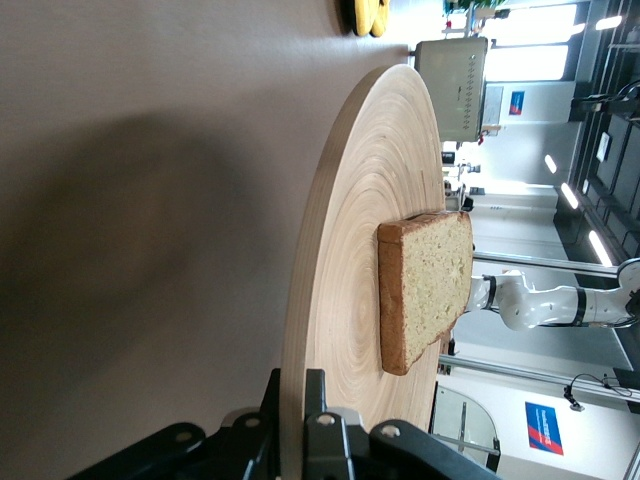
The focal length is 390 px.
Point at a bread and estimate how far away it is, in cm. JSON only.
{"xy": [425, 250], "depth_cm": 29.2}
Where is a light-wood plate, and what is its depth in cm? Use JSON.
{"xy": [378, 174], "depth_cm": 24.8}
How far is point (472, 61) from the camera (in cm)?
92.1
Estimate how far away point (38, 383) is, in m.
0.16
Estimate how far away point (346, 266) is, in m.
0.23
